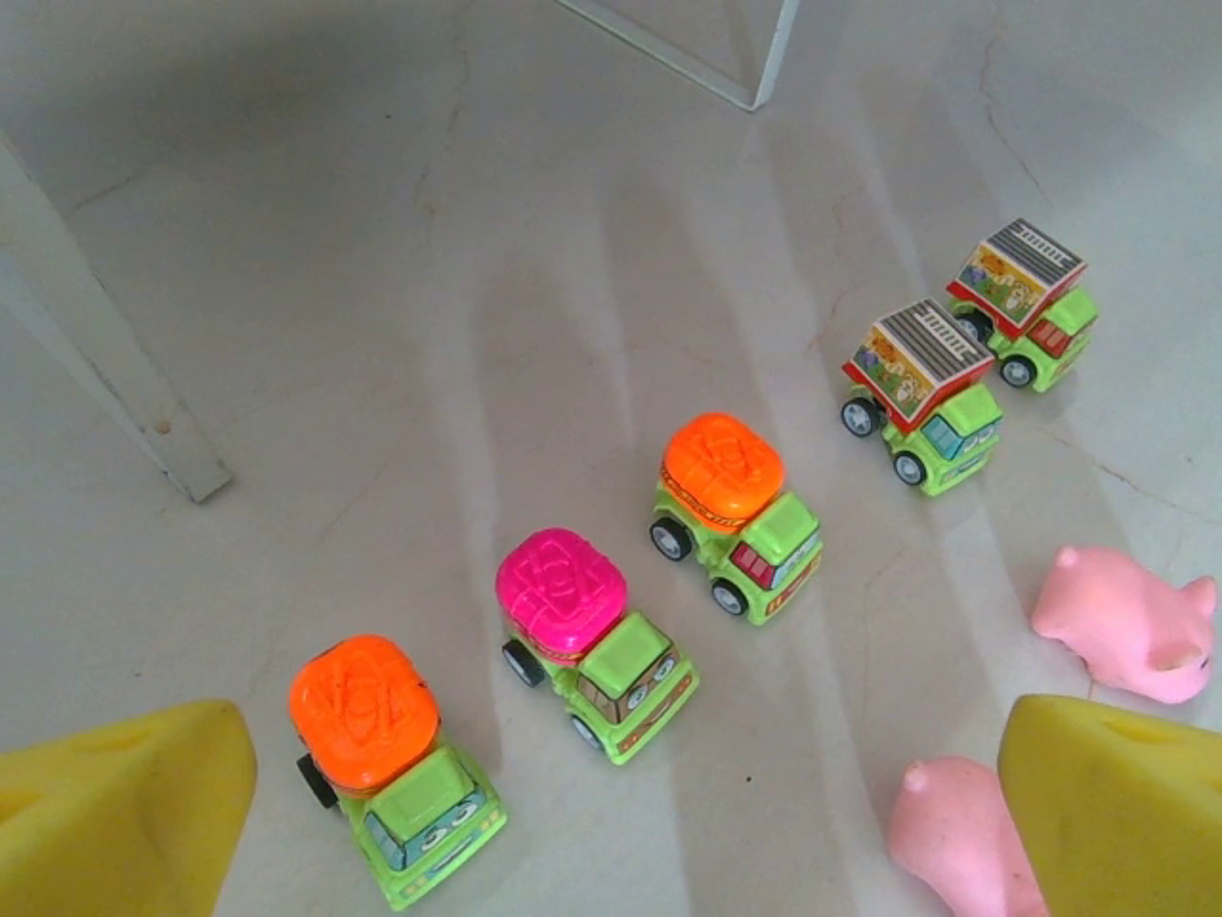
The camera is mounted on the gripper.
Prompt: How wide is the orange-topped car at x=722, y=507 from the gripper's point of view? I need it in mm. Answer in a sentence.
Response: The true width of the orange-topped car at x=722, y=507 is 34 millimeters.

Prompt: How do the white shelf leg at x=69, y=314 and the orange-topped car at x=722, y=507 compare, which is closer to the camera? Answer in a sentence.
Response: Of the two, the white shelf leg at x=69, y=314 and the orange-topped car at x=722, y=507, the one nearest the camera is the white shelf leg.

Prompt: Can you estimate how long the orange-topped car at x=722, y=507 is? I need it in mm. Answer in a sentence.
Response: The length of the orange-topped car at x=722, y=507 is about 52 millimeters.

